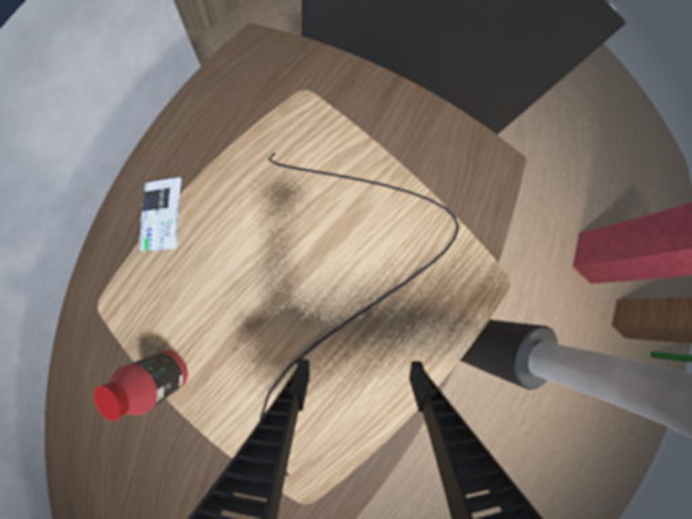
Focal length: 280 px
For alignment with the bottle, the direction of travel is left.
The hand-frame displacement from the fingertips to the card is 23 centimetres left, 9 centimetres up and 13 centimetres forward.
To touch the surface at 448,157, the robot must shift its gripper 12 centimetres right, 16 centimetres up and 20 centimetres forward.
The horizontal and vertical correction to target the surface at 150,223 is 24 centimetres left and 8 centimetres up.
